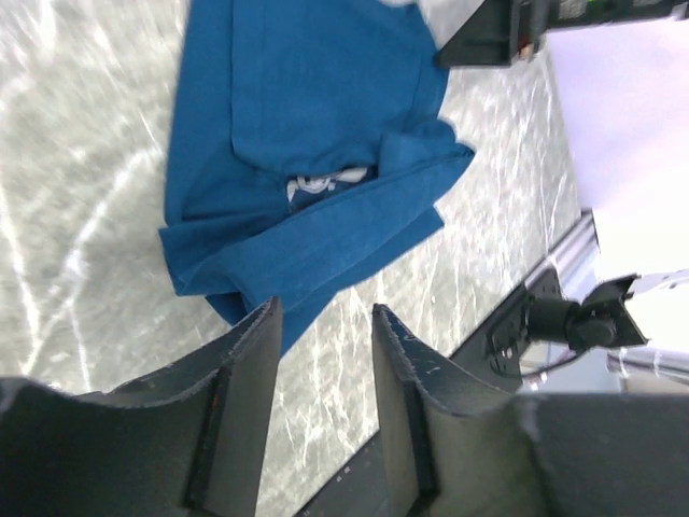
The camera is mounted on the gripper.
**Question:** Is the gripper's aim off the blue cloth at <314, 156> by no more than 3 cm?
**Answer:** No.

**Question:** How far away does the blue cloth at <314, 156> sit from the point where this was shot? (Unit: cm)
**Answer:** About 33.4 cm.

